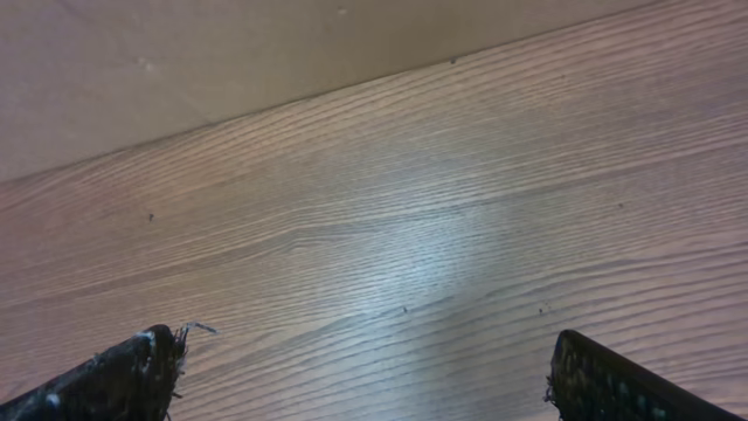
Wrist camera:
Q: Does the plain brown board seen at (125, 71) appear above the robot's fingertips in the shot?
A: Yes.
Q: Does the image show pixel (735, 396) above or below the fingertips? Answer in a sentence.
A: In the image, pixel (735, 396) is below the fingertips.
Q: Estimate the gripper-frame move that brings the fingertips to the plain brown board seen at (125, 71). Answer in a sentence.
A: The end effector reaches the plain brown board seen at (125, 71) with its fingertips after moving 23.5 centimeters to the left, 4.1 centimeters up and 30.6 centimeters forward.
